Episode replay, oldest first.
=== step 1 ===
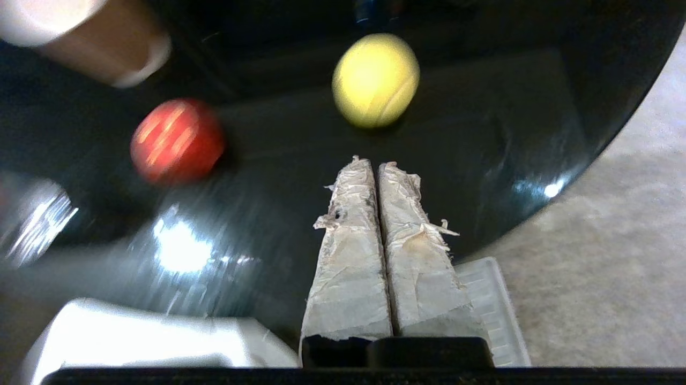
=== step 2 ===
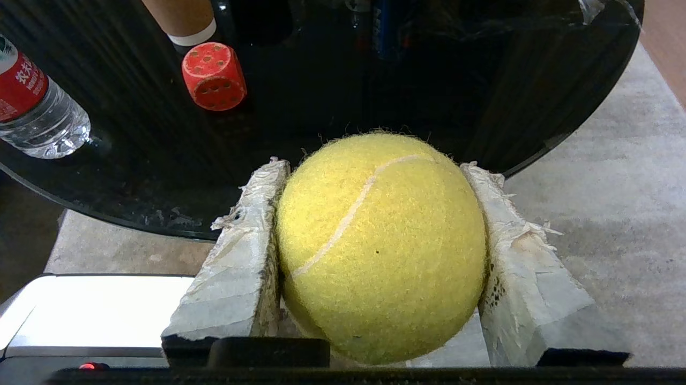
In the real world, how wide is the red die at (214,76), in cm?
5.5 cm
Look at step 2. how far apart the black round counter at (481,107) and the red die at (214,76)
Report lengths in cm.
26.6 cm
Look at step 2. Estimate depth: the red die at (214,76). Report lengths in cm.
31.8 cm
